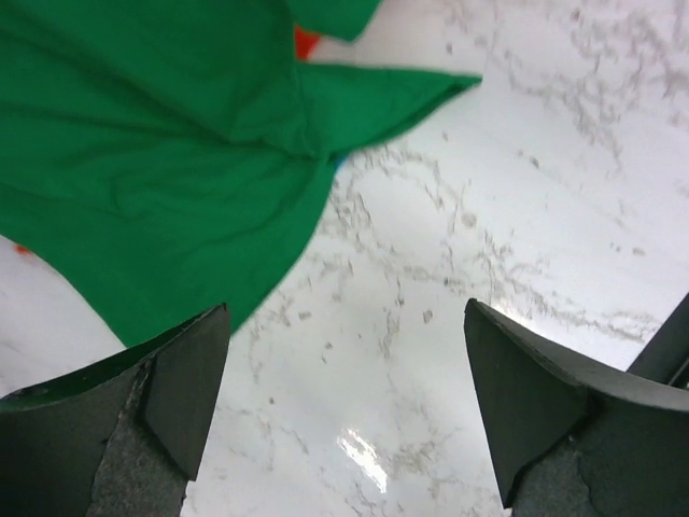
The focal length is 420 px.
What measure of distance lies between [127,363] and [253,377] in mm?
277

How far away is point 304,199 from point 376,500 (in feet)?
0.829

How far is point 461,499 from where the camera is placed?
31.1 cm

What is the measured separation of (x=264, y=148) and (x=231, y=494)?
29.8cm

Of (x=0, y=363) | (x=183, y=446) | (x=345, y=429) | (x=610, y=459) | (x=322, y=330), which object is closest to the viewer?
(x=610, y=459)

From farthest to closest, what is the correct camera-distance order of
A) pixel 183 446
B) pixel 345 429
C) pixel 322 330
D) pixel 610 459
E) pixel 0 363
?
1. pixel 0 363
2. pixel 322 330
3. pixel 345 429
4. pixel 183 446
5. pixel 610 459

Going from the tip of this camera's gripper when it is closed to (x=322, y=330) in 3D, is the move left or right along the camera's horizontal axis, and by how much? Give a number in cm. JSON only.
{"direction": "left", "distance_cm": 2.2}

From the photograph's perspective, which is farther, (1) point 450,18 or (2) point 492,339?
(1) point 450,18

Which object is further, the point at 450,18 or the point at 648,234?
the point at 450,18

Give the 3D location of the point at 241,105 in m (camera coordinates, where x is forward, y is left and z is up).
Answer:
(0.378, 0.098, 0.140)

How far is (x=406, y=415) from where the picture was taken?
332mm

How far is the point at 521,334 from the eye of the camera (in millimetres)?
110

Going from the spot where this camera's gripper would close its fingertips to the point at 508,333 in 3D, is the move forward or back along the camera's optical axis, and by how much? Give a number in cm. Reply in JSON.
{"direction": "back", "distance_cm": 3.9}

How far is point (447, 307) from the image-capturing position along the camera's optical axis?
35.2 cm

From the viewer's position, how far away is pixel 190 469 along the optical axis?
0.112 meters

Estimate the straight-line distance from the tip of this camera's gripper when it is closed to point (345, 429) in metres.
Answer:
0.218

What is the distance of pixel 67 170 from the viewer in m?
0.360

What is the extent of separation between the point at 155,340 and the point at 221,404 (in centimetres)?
27.0

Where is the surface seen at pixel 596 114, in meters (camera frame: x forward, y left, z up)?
(0.385, -0.227, 0.134)

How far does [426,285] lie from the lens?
35.9 cm

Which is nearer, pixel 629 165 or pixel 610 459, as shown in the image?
pixel 610 459

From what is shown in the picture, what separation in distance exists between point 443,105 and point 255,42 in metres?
0.179

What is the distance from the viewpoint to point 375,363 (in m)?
0.346

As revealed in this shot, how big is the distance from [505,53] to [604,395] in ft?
1.411

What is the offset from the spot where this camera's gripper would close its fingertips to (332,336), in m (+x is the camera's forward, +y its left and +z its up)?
(0.207, 0.014, -0.046)

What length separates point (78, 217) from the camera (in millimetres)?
383

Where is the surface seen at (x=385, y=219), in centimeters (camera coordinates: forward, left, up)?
(38.1, -3.2, 3.7)
